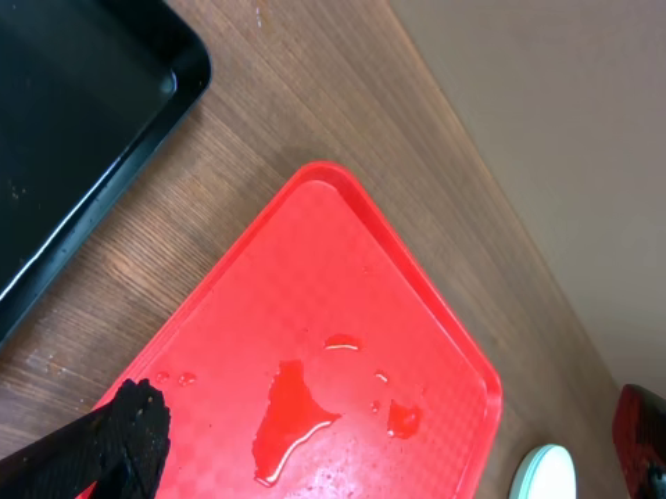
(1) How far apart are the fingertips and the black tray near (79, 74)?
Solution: 28.6 centimeters
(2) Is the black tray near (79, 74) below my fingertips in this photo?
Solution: no
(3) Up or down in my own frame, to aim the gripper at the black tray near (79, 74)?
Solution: up
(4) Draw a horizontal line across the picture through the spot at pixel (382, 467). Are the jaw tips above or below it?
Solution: above
